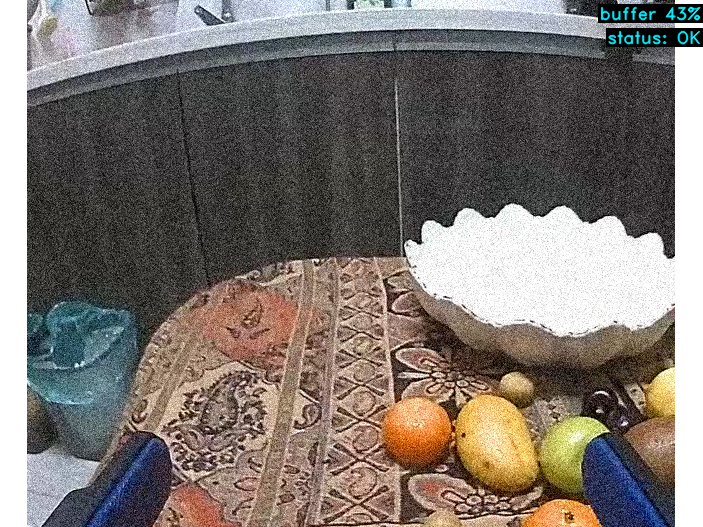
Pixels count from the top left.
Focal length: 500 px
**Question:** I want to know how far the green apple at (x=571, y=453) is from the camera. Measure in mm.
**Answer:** Somewhere near 257mm.

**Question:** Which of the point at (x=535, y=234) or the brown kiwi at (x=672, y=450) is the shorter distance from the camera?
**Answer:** The brown kiwi at (x=672, y=450) is nearer the lens.

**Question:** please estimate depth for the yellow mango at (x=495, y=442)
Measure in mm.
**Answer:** I'd say 284mm.

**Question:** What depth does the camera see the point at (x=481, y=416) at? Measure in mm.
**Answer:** Depth: 302mm.

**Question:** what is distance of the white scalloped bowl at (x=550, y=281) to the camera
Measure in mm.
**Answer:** About 527mm from the camera.

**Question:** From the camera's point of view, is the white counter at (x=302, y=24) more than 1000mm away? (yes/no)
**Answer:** No

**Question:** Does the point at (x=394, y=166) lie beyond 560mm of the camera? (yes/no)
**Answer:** Yes

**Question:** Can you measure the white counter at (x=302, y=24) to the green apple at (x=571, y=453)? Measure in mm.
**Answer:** roughly 780mm

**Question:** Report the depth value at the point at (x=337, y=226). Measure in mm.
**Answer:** Estimated at 957mm.

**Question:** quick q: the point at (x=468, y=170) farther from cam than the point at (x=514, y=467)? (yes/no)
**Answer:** Yes

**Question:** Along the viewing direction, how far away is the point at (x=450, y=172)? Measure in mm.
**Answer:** The depth is 907mm.

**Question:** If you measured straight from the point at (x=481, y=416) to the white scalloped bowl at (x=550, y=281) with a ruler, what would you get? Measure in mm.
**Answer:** Straight line: 275mm.

